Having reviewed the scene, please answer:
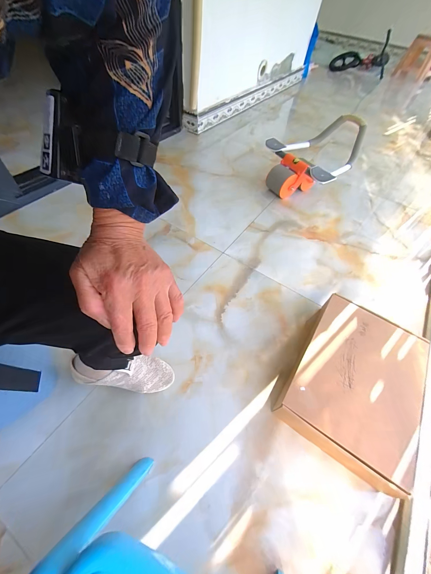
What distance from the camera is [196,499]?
456 mm

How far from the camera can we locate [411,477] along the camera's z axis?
43.5cm

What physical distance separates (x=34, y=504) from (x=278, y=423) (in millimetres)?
494

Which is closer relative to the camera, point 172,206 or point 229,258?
point 172,206

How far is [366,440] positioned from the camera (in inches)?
18.09

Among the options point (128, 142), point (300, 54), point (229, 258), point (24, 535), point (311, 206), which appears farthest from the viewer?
point (300, 54)

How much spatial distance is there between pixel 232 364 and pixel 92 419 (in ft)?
1.108

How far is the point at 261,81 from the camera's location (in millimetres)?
1634

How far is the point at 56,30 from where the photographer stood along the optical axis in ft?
0.486

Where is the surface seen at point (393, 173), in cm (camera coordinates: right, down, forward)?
(94.5, -60.4, 126.1)

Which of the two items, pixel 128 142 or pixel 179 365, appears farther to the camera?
pixel 179 365

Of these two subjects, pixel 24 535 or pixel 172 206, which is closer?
pixel 172 206

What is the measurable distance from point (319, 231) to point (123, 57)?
0.928 m

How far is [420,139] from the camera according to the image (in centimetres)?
165.7

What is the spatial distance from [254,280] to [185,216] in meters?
0.390

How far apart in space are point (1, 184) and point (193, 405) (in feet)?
3.164

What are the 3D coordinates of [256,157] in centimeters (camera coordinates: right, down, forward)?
(21.4, -67.6, 123.7)

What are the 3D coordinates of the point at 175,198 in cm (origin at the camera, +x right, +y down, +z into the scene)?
(-4.4, -9.8, 26.1)

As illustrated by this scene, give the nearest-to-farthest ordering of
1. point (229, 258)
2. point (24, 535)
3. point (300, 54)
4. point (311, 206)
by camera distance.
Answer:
point (24, 535), point (229, 258), point (311, 206), point (300, 54)

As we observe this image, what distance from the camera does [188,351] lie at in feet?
2.037

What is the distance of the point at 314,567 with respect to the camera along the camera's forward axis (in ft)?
1.364

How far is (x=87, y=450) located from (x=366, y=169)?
5.514 feet

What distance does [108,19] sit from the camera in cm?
15.1
